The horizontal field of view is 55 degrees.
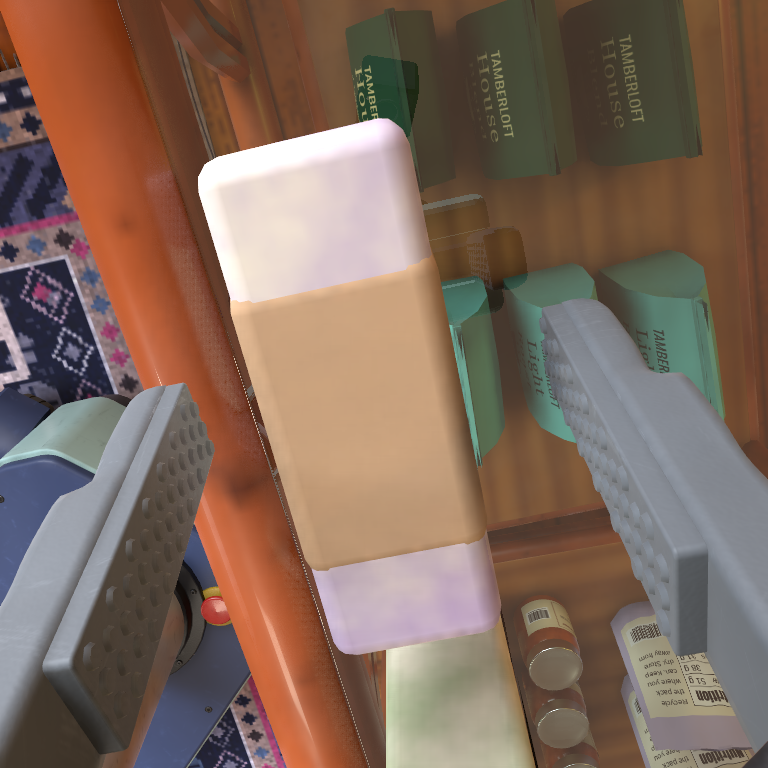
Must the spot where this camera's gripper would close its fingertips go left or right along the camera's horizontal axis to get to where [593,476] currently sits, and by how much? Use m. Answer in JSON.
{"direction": "right", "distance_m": 0.032}

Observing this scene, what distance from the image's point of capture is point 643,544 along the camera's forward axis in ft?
0.265

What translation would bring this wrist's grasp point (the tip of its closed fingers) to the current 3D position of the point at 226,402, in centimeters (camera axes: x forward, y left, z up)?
(3.9, 3.5, -0.8)

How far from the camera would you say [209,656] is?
2.560 feet

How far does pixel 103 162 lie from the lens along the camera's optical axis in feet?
0.504

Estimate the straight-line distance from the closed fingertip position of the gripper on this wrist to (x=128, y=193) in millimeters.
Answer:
67

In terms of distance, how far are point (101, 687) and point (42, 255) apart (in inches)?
35.28

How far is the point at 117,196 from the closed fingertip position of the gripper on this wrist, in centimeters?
6.9

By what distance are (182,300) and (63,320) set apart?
81.7 cm

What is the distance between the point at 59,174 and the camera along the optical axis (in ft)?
2.755

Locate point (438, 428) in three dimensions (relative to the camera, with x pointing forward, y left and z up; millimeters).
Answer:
(109, -8, -7)

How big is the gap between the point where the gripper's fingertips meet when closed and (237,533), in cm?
7.3

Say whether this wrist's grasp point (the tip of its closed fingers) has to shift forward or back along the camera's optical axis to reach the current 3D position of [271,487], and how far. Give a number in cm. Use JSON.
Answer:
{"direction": "forward", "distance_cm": 5.0}

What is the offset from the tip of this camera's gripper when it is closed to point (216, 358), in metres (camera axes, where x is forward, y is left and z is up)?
(0.036, 0.037, 0.003)

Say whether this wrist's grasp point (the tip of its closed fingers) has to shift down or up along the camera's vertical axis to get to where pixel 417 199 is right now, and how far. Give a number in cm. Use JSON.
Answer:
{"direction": "up", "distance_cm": 2.2}

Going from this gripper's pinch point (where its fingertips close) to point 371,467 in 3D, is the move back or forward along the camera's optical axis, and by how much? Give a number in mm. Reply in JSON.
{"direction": "back", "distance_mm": 23}

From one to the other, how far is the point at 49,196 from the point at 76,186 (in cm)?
78.1

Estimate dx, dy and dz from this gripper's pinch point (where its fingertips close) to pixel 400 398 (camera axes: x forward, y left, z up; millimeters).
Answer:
(-27, -5, -5)

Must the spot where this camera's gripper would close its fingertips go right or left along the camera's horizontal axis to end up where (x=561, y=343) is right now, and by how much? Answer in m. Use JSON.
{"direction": "right", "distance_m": 0.030}

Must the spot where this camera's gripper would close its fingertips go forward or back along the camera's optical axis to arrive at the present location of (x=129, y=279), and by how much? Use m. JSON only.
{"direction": "forward", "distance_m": 0.028}
